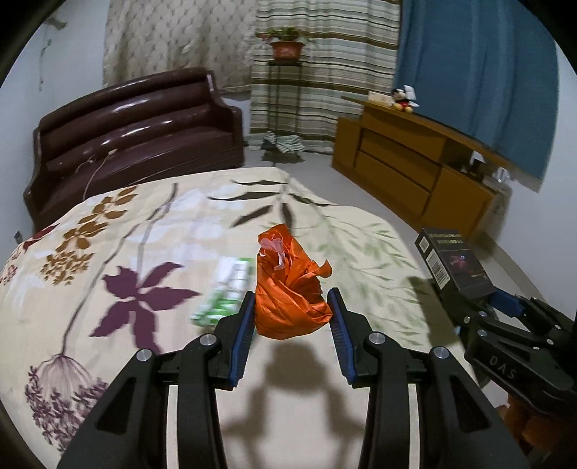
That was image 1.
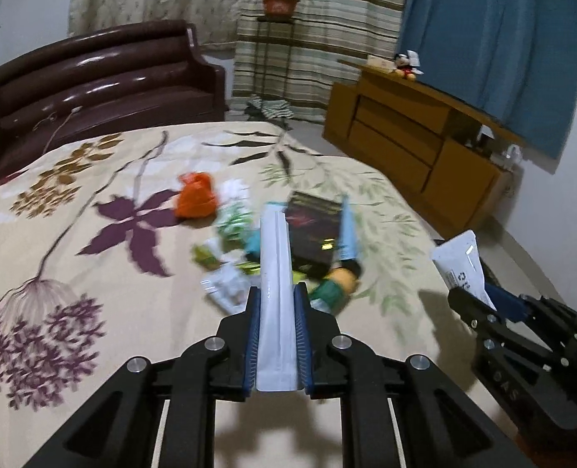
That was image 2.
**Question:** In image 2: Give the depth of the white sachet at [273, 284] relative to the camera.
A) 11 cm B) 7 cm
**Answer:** A

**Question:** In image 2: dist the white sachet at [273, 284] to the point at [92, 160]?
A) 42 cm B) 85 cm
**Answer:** A

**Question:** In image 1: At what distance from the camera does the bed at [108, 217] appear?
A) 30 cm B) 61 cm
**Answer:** A

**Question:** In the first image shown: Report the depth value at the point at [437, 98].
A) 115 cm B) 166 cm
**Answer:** A

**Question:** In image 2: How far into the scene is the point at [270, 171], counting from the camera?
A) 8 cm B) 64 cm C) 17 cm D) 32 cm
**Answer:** D

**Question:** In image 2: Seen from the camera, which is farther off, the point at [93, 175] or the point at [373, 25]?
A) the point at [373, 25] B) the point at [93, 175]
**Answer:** A

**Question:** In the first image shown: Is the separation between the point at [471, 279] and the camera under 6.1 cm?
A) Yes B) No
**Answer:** B

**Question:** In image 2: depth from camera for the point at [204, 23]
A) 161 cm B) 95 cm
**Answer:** A

